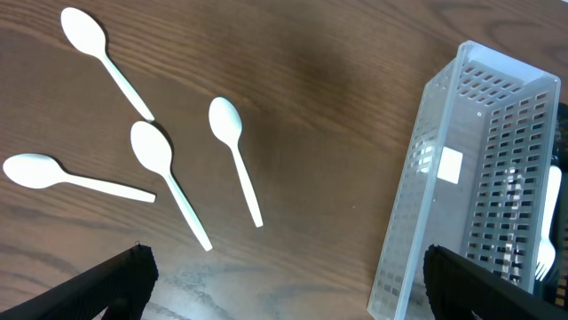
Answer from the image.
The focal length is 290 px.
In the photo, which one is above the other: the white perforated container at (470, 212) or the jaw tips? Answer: the white perforated container at (470, 212)
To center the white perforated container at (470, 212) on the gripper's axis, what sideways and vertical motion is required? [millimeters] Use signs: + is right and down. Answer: [245, 156]
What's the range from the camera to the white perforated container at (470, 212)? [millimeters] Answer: 378
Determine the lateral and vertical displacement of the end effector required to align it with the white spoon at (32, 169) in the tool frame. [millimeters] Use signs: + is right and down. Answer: [-284, 78]
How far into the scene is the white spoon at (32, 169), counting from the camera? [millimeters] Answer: 320
